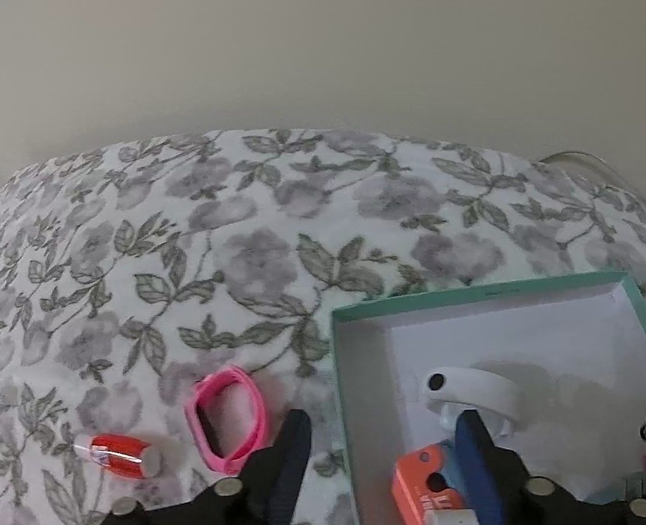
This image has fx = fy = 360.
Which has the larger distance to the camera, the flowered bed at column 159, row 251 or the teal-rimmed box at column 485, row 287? the flowered bed
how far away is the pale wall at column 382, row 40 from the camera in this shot ~0.321 m
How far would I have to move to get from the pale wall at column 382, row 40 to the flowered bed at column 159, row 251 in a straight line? ~0.295 m
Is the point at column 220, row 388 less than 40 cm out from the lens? yes
